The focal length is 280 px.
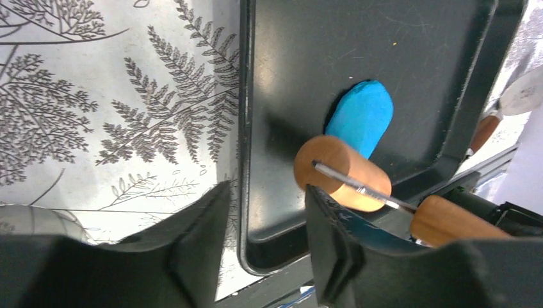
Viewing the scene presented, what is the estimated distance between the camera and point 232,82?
16.1 centimetres

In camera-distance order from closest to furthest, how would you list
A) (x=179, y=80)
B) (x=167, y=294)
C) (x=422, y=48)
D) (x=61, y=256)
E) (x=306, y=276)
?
(x=61, y=256) → (x=167, y=294) → (x=179, y=80) → (x=422, y=48) → (x=306, y=276)

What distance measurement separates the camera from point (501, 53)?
0.313 meters

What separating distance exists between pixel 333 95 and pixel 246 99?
0.088 meters

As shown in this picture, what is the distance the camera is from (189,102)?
0.151 meters

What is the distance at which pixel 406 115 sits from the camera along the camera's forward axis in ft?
0.948

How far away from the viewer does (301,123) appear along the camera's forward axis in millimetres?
206

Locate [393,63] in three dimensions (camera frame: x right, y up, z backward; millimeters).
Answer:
(106, 82, -239)

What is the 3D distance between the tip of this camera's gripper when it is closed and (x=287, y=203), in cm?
9.0

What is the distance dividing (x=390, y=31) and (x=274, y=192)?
0.525 feet

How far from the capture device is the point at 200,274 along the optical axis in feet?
0.282

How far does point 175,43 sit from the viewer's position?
0.442 feet

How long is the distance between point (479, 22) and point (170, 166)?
1.150ft

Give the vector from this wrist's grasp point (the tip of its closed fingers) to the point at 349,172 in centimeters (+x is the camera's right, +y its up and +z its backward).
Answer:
(4.7, 1.0, -1.3)

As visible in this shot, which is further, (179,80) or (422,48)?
(422,48)

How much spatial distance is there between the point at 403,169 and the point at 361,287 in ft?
1.021

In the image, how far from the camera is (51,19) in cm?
10.6

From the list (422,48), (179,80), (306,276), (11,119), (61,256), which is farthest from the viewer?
(306,276)

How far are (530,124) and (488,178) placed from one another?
0.149m

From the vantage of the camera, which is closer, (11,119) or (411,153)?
(11,119)

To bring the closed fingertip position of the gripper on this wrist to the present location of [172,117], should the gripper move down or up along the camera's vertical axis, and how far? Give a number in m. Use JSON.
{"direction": "up", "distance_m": 0.040}

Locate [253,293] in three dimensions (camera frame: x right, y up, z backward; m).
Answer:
(-0.018, -0.130, -0.262)

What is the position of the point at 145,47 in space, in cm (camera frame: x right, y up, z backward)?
(-6.0, 5.1, -12.8)

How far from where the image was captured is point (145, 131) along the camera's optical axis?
14.4 centimetres

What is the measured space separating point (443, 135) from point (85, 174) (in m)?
0.396

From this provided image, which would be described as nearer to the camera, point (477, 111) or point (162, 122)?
point (162, 122)

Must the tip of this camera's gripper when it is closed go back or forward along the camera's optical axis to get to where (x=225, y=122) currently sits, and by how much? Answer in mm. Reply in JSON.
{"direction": "forward", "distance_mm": 20}
